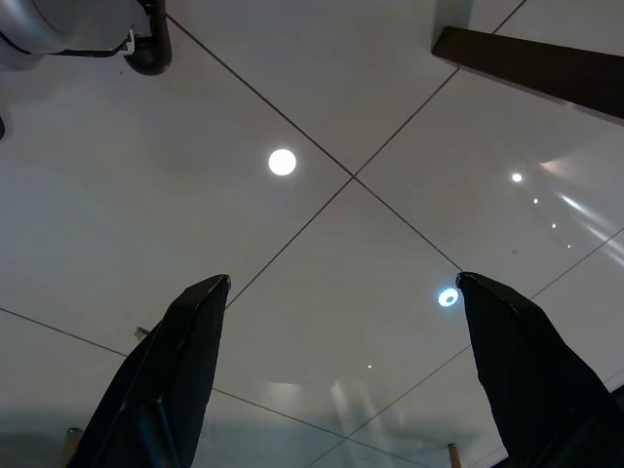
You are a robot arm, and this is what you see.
Give me the depth of point (x=292, y=122). Round it. Don't use digits.
Sixty centimetres
How much further away from here is point (x=602, y=281) than point (x=415, y=244)? Round it. Don't use digits.
Twelve centimetres
Can you tell me which is farther away, point (x=453, y=27) or point (x=341, y=324)?
Point (x=341, y=324)
Check: point (x=502, y=303) nearer than 4 centimetres to camera? (yes/no)
No
What is the direct line distance between point (x=596, y=214) and point (x=602, y=281)? Round it. Don't use digits.
Eighteen centimetres
Estimate the camera's range to point (x=596, y=214). Round it. Don't use digits.
Eighty-two centimetres
how far between point (x=341, y=324) and point (x=415, y=244)
Round it. Don't use digits.
Twenty-four centimetres
